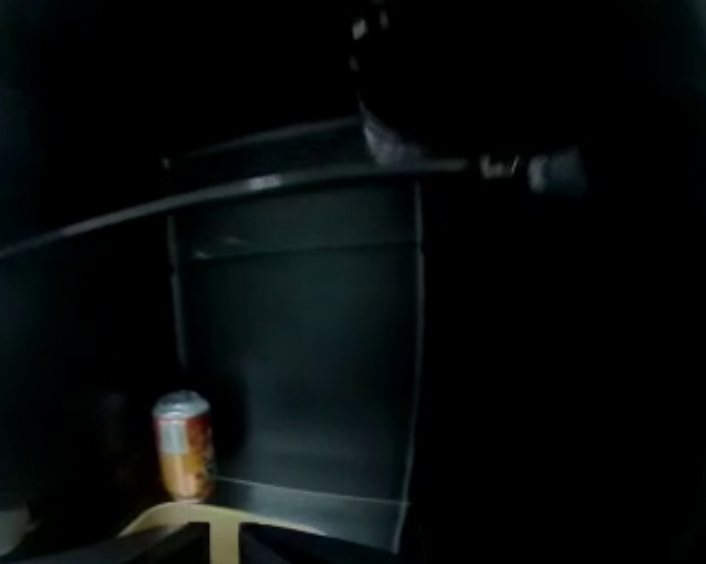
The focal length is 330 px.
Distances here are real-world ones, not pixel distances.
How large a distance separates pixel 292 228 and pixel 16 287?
26.4 centimetres

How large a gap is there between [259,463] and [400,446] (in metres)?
0.173

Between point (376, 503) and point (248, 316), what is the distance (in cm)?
26.9

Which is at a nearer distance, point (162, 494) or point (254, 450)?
point (162, 494)

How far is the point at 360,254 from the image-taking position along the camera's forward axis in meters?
0.352

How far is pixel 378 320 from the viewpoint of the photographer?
0.352 m

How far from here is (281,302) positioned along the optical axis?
0.359 metres

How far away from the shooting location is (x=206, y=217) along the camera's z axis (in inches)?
14.22

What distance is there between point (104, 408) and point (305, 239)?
0.266m

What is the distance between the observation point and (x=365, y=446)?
35.4cm

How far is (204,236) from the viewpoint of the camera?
36.1cm

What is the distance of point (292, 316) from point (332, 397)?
0.100 meters

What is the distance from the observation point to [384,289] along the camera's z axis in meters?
0.351

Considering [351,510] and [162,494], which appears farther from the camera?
[351,510]

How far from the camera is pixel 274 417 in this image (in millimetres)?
361

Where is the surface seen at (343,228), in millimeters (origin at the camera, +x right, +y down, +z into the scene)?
(-9, -54, 353)

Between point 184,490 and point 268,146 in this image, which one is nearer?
point 184,490

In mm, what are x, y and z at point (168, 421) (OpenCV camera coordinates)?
(-173, 134, 269)

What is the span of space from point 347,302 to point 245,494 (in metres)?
0.271

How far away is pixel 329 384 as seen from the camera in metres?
0.357

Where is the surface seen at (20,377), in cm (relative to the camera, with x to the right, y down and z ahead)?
(-23.7, 6.0, 15.7)
